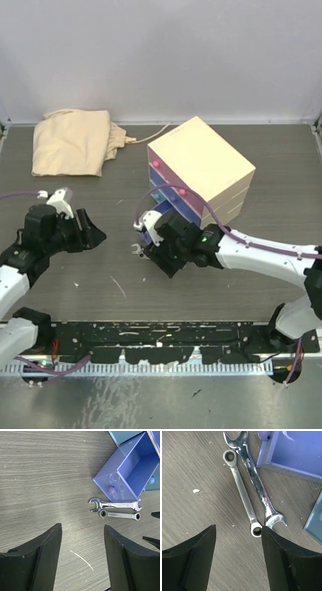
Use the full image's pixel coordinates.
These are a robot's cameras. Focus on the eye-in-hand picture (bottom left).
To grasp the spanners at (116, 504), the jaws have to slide right.
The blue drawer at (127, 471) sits 0.244 metres from the gripper's fingertips.
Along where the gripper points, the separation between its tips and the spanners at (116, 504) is 0.132 metres.
